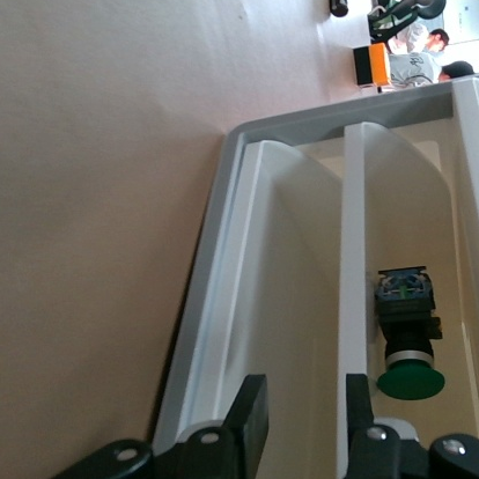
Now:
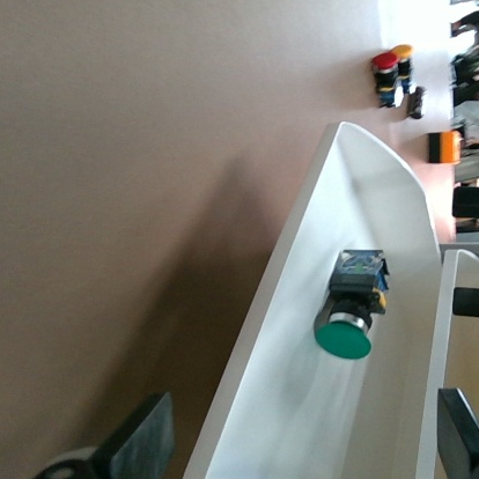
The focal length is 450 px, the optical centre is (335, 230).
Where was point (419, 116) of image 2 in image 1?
[343, 12]
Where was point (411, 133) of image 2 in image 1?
[336, 39]
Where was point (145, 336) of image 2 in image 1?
out of view
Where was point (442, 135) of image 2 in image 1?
[369, 50]
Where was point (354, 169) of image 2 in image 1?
out of view
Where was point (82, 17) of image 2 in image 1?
out of view
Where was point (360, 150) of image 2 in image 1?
out of view
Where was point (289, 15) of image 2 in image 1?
out of view
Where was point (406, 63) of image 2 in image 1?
out of view
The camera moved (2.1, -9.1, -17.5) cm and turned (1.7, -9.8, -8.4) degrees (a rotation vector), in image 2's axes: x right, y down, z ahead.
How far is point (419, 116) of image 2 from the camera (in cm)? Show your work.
Match in image 1: (343, 12)
Lens distortion: small
With the camera's turn undone = (343, 12) rotated by (-1.7, 9.8, 8.4) degrees = (452, 32)
Shift in y = 32 − 116 = -84 px
Pixels from centre = 32 − 230 = -198 px
Depth = (focal length × move down − pixels from centre × move ahead) / shift = (450 × (-9.1) − (-198) × (-17.5)) / (-84) = (-4095 − 3465) / (-84) = -7560 / (-84) = 90.0 cm
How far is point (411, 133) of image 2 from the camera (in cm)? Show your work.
Match in image 1: (336, 39)
Lens distortion: small
With the camera's turn undone = (336, 39) rotated by (-1.7, 9.8, 8.4) degrees = (440, 59)
Shift in y = 59 − 133 = -74 px
Pixels from centre = 59 − 230 = -171 px
Depth = (focal length × move down − pixels from centre × move ahead) / shift = (450 × (-9.1) − (-171) × (-17.5)) / (-74) = (-4095 − 2992.5) / (-74) = -7087.5 / (-74) = 95.8 cm
